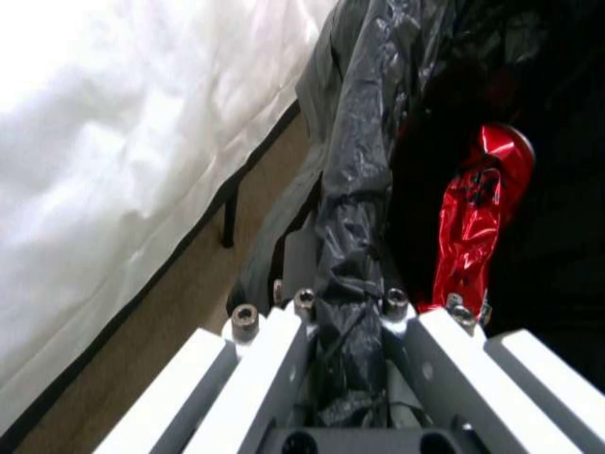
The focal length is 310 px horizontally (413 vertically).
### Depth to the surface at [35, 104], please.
About 6.1 inches.

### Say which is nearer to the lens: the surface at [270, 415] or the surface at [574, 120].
The surface at [270, 415].

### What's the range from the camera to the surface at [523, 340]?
About 2.9 inches.

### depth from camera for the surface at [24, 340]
About 7.6 inches.

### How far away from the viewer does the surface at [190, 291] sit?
About 25.4 inches.

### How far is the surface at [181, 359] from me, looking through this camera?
About 2.9 inches.

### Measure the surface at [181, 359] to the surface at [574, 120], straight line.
About 9.3 inches.

